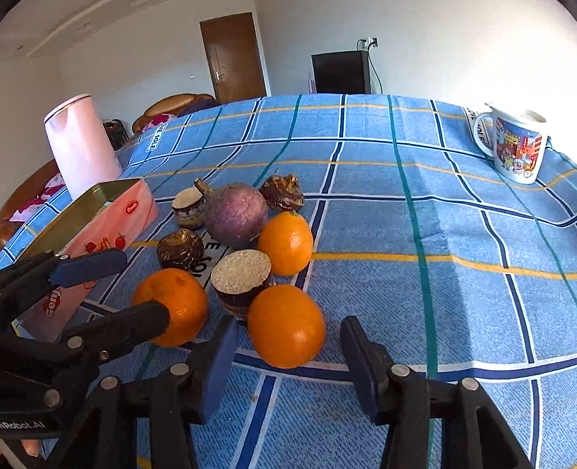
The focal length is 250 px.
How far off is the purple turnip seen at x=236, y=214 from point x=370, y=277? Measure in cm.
9.5
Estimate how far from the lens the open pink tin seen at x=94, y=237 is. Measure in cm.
17.6
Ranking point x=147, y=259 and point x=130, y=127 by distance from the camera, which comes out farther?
point x=130, y=127
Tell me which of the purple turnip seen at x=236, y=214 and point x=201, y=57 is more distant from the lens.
point x=201, y=57
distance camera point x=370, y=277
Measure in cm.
14.4
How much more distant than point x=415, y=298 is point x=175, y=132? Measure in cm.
31.8
